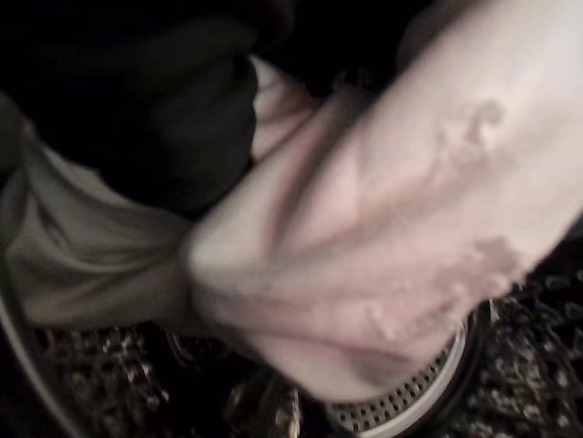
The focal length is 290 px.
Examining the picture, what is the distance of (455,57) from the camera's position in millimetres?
65

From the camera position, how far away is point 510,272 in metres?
0.077

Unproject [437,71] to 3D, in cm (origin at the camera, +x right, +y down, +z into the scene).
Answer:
(3.7, -3.7, 6.7)

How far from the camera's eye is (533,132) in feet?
0.222

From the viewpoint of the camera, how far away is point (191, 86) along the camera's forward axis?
0.212 feet

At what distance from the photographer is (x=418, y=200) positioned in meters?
0.073

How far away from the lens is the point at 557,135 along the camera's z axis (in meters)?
0.068

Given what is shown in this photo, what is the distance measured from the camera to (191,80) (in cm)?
6.4

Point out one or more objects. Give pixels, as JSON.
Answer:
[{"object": "white garment", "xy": [382, 229]}, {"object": "dark garment", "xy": [138, 91]}]

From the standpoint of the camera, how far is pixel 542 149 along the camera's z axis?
0.069 metres

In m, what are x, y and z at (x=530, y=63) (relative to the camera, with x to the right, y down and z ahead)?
(0.056, -0.038, 0.063)

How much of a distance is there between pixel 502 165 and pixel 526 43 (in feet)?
0.088

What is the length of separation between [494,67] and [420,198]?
0.104 feet

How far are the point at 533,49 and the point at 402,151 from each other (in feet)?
0.114

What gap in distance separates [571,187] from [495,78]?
3.6 cm
